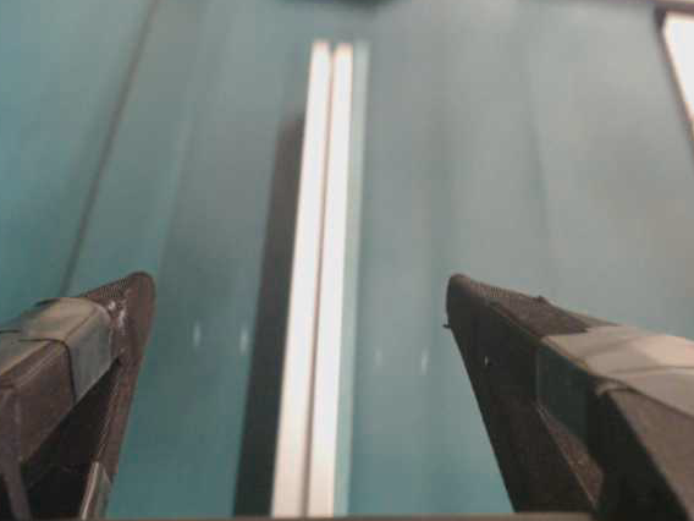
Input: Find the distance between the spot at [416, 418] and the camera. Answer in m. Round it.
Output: 0.46 m
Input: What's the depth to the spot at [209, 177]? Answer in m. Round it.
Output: 0.55 m
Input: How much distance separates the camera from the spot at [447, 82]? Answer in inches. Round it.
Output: 25 in
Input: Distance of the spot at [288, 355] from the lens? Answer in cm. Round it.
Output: 46 cm
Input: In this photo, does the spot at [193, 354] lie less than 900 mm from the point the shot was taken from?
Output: yes
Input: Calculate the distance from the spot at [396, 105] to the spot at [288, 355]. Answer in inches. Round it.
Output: 10 in
